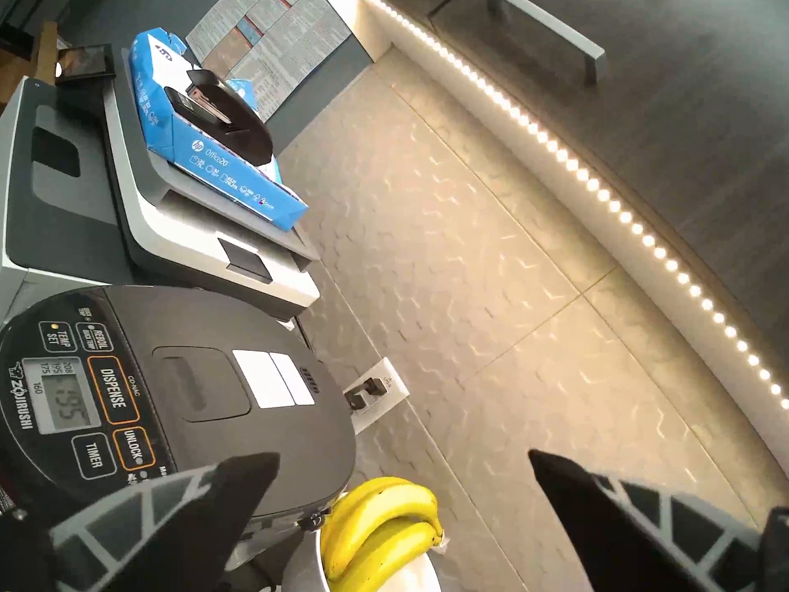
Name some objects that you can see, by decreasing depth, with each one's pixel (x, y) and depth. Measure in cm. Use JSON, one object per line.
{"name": "wall power outlet", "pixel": [381, 388], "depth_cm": 65.2}
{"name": "yellow banana", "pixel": [415, 502], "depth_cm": 51.7}
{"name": "yellow banana", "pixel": [343, 507], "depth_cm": 48.8}
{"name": "blue paper package", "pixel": [157, 62], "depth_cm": 46.0}
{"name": "black stapler", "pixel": [210, 104], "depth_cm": 44.7}

